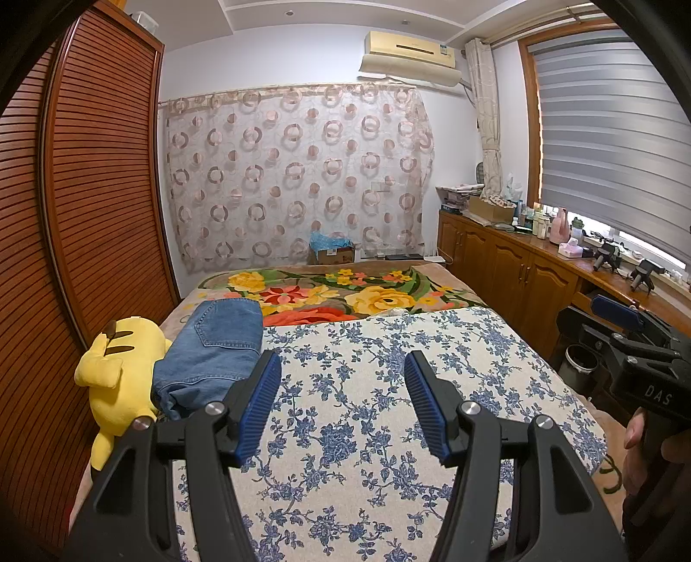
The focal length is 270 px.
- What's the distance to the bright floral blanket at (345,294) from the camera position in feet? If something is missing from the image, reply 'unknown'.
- 4.3 feet
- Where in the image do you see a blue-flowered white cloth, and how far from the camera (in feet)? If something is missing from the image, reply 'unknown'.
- (389,388), 1.3 feet
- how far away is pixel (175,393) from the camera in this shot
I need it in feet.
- 0.9 feet
